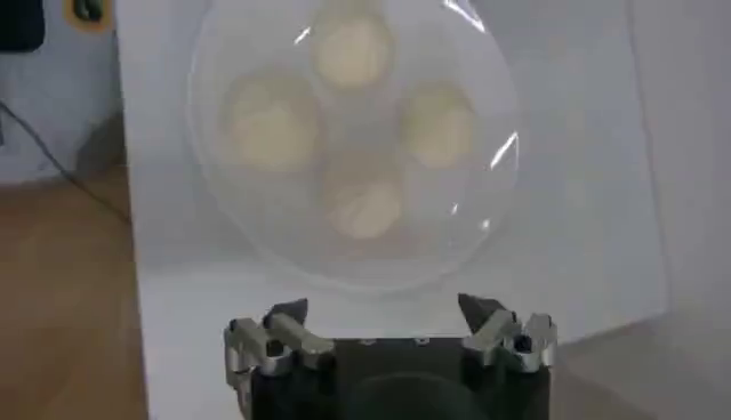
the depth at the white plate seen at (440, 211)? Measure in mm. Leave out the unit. 368
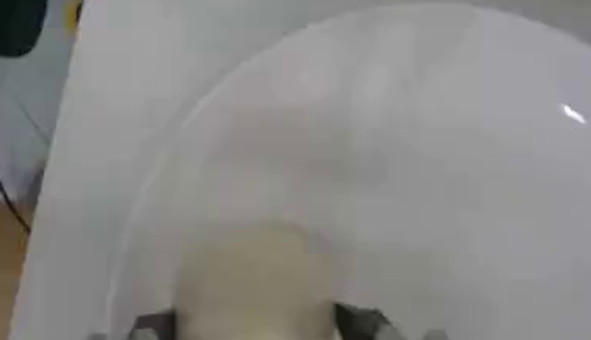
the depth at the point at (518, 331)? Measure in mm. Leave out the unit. 256
